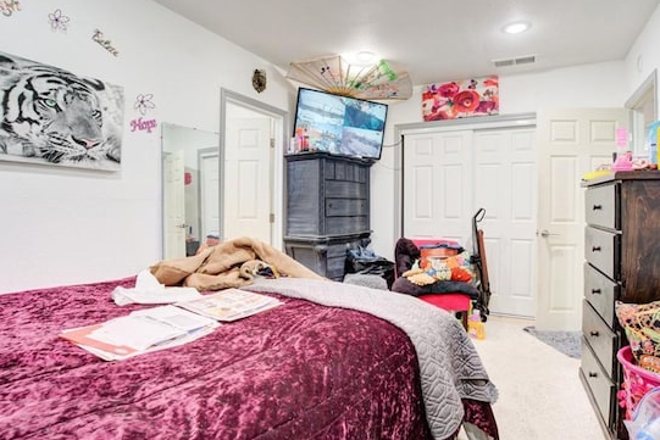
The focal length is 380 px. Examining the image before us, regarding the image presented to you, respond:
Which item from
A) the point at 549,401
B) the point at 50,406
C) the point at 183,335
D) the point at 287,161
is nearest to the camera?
the point at 50,406

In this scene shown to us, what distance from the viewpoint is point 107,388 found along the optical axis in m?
0.87

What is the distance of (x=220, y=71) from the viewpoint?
3.06 metres

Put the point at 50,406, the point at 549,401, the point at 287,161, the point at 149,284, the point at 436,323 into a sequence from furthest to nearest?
1. the point at 287,161
2. the point at 549,401
3. the point at 149,284
4. the point at 436,323
5. the point at 50,406

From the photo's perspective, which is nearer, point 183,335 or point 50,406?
point 50,406

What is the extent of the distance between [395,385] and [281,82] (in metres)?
3.19

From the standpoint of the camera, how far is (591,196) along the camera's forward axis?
6.89 ft

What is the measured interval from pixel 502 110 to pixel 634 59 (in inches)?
44.8

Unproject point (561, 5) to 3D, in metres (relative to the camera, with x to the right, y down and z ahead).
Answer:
(1.53, -1.42, 2.40)

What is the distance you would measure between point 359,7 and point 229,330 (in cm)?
226

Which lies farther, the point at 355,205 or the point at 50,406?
the point at 355,205

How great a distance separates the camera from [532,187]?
12.5 ft

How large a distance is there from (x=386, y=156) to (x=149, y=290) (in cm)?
325

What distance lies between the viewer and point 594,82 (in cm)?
338

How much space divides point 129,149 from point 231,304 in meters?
1.48

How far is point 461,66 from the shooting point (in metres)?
3.56

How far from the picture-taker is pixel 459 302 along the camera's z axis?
3.11m

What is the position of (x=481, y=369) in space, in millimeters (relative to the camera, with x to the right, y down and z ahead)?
(642, 632, 1617)

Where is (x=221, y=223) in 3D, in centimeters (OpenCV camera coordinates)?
(-87, 3, 316)

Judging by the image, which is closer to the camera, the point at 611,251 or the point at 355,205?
the point at 611,251

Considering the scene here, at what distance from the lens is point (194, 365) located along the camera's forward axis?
979 millimetres

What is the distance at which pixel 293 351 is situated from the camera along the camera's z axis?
41.1 inches

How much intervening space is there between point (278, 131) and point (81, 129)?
1.87m
